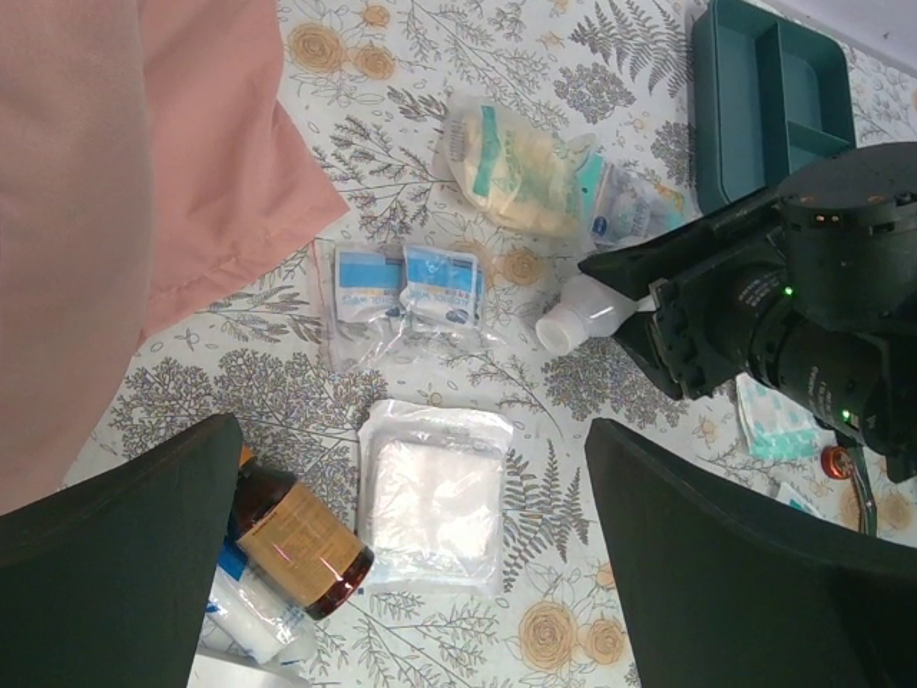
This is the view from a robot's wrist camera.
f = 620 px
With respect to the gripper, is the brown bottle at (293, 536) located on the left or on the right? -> left
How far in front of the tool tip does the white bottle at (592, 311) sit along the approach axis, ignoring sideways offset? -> 190 mm
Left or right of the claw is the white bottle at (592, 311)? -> right
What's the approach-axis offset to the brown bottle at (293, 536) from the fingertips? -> 41 mm
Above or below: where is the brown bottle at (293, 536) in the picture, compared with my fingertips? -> below
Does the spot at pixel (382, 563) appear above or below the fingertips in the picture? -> below
